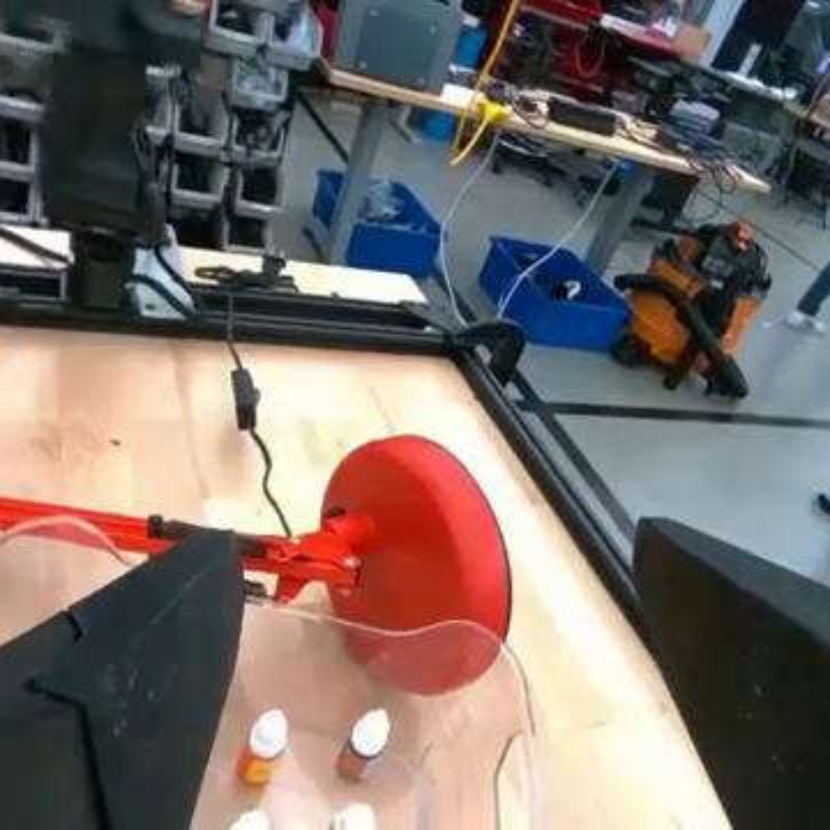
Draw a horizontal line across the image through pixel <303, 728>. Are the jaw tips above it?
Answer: Yes.
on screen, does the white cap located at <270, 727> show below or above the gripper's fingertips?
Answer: Below.
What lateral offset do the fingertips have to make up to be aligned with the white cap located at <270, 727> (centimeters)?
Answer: 6 centimeters to the left.
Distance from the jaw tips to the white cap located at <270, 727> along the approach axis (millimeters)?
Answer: 195 millimeters.
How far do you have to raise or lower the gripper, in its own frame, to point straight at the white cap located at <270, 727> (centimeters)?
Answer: 22 centimeters down.
